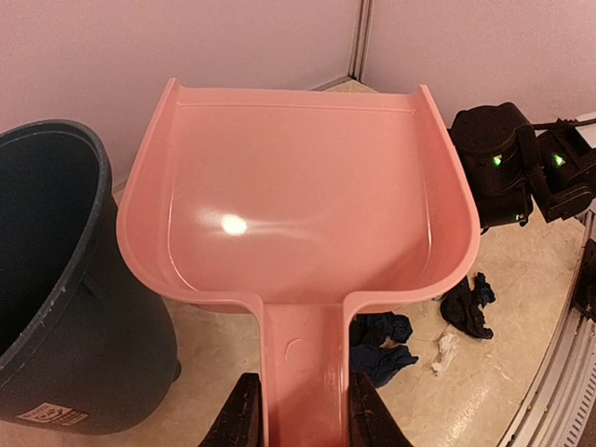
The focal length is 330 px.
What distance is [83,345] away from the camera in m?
0.154

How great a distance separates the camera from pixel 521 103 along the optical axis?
582mm

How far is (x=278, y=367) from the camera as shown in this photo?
0.084m

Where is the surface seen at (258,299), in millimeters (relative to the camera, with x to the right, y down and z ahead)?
(-12, 22, 93)

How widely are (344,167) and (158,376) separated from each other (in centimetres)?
27.0

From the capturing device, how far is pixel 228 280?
13.2 centimetres

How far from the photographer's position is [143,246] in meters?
0.117

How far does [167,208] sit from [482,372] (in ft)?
1.393

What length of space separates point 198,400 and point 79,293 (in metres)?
0.258

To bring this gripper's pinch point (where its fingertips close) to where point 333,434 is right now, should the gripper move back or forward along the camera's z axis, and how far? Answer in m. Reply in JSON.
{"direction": "back", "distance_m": 0.033}

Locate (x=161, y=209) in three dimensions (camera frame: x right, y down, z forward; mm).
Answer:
(-61, -6, 138)

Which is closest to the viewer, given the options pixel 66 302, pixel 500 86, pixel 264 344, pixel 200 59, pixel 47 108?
pixel 264 344

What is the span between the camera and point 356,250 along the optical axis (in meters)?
0.138

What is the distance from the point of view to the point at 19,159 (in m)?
0.229

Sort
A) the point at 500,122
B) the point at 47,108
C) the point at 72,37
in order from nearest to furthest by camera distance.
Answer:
the point at 500,122
the point at 72,37
the point at 47,108

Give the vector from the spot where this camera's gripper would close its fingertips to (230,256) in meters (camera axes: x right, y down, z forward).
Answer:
(-0.030, -0.037, 0.042)

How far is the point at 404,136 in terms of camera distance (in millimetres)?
157

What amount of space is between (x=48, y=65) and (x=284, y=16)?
0.473m

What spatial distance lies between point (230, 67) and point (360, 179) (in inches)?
22.15

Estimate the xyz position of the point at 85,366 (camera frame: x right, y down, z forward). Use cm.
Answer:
(-13.2, 8.8, 16.0)

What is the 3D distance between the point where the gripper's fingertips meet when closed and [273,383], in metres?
0.017

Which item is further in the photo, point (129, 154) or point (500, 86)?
point (500, 86)

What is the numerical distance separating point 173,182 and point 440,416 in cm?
38.5

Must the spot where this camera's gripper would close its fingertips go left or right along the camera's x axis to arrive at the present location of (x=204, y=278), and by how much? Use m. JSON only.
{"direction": "left", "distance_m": 0.040}

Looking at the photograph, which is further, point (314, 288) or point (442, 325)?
point (442, 325)

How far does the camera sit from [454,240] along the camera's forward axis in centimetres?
11.9

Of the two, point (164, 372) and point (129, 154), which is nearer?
point (164, 372)
